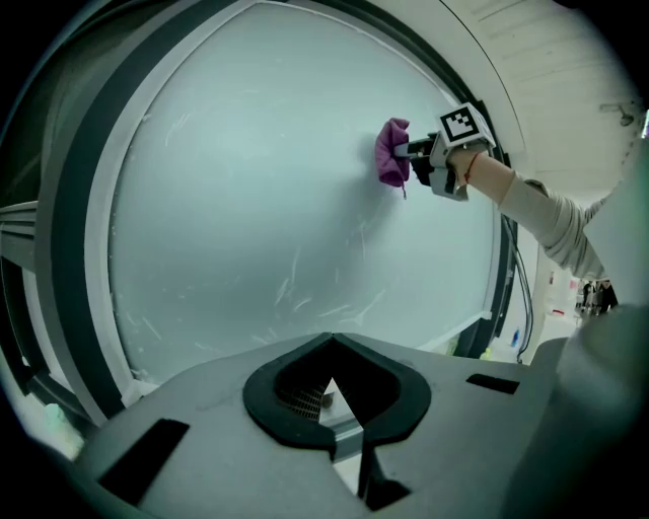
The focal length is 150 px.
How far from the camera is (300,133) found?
0.752 ft

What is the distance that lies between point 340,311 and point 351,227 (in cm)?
16.5

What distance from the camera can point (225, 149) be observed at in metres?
0.187

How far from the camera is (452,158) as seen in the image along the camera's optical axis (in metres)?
0.184

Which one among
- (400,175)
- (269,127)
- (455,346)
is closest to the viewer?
(269,127)

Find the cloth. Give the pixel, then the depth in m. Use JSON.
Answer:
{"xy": [386, 153], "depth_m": 0.276}

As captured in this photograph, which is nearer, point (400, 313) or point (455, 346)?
point (400, 313)

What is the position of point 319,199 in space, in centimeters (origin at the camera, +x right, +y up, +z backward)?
(-1.1, 10.5, -25.5)

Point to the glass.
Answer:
(253, 202)

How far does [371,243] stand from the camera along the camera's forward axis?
12.03 inches

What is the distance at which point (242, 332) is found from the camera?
225mm

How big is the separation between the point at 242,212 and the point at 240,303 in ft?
0.470

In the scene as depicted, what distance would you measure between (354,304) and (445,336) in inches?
21.88

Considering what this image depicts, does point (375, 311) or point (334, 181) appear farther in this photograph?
point (375, 311)

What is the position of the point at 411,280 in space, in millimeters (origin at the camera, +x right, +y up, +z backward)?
(220, -55, -366)

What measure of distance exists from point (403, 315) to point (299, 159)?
43.0 cm

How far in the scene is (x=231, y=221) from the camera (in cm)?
20.6

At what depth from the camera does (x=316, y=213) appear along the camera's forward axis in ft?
0.839

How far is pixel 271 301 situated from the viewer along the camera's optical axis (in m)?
0.239
